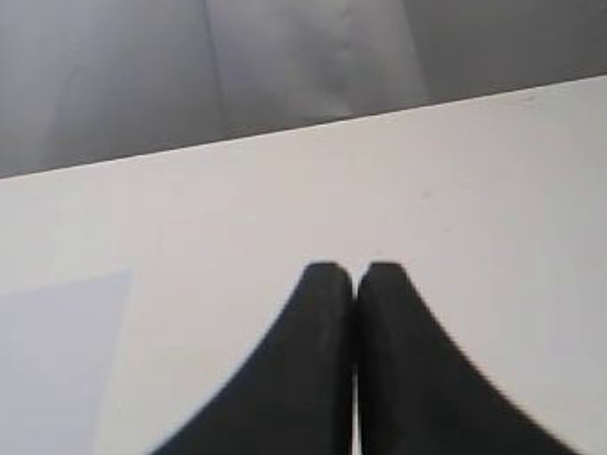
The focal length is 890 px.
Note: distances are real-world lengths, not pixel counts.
What's the straight distance from the spot at (521, 123) over to the spot at (582, 410)?
Answer:
26.4 cm.
How far is the spot at (521, 123) from me, looking through this camera?
Answer:
62.7 cm.
What is the depth value of the spot at (582, 410)?
Answer:
41.7 cm.
